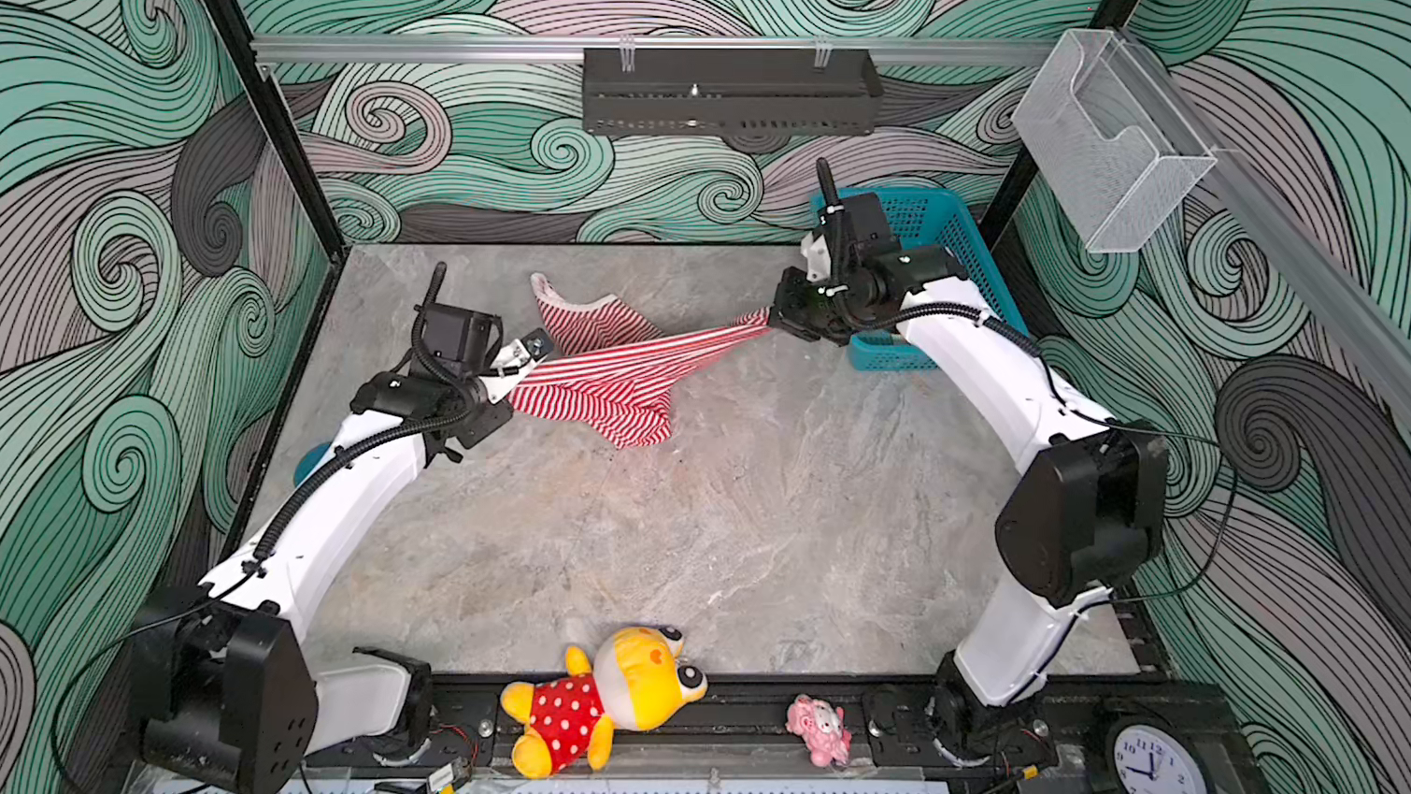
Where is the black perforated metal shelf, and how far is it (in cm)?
(821, 89), 97.0 cm
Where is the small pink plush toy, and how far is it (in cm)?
(825, 730), 71.6 cm
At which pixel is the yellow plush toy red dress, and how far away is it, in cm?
(637, 680), 71.2 cm
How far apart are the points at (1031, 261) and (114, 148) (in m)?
1.30
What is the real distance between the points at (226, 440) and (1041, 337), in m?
1.25
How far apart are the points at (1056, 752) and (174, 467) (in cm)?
106.9
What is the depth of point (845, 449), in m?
0.97
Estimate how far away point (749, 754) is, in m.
0.74
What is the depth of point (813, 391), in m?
1.04
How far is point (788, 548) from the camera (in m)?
0.89
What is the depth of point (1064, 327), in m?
1.05
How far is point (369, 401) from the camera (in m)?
0.57
